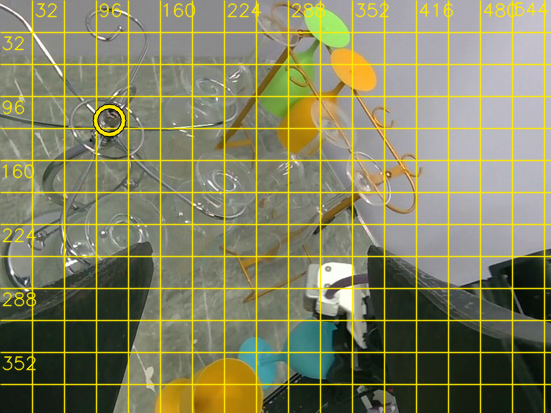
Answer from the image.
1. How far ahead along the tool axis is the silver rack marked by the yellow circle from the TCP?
149 millimetres
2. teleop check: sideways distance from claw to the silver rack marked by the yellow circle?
left by 121 millimetres
